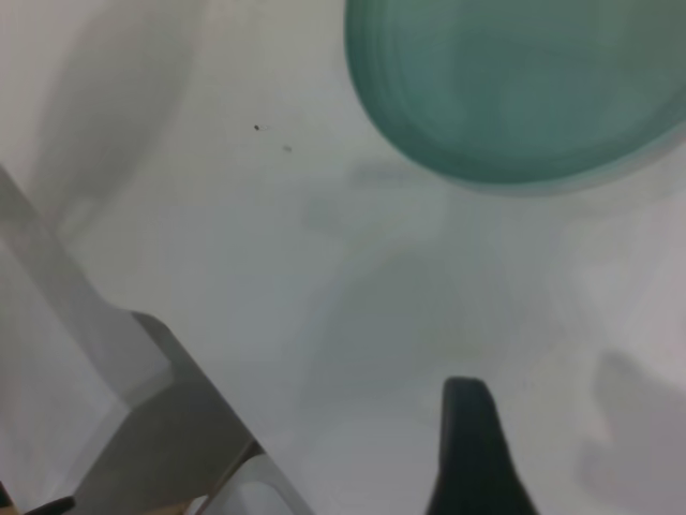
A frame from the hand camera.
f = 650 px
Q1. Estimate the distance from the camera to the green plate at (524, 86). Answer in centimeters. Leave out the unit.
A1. 32.1

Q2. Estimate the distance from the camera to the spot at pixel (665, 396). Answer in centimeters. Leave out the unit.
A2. 27.8

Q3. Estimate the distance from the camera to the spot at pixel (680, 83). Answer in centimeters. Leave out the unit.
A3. 28.9

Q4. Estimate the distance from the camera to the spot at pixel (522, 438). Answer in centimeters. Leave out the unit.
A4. 30.4

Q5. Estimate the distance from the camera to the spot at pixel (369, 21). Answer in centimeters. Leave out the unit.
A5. 35.5

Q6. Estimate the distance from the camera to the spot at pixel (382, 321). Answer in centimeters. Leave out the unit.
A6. 34.7

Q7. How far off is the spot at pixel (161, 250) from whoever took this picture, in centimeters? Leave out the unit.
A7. 43.0

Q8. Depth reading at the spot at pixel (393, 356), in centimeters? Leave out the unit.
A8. 34.0

